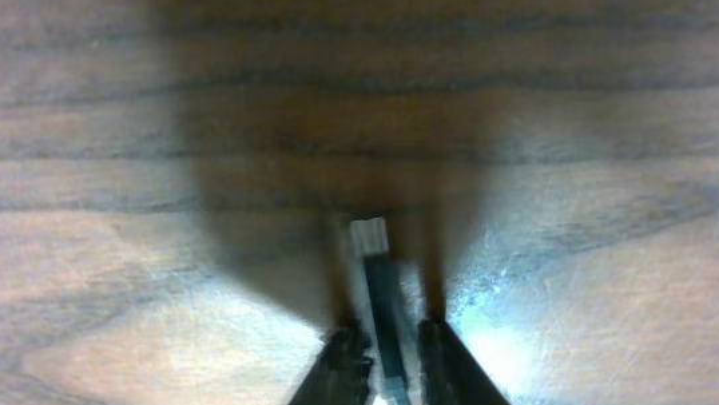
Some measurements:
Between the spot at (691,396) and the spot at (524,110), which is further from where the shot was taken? The spot at (691,396).
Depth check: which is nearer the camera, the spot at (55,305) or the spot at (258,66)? The spot at (258,66).
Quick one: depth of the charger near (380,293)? Around 8.1 cm.
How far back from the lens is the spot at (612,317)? Around 8.8 cm.
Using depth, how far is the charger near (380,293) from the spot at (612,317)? Around 5.0 cm.
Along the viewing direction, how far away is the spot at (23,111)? Around 7.0 cm.
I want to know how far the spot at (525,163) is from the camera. Around 7.1 cm.
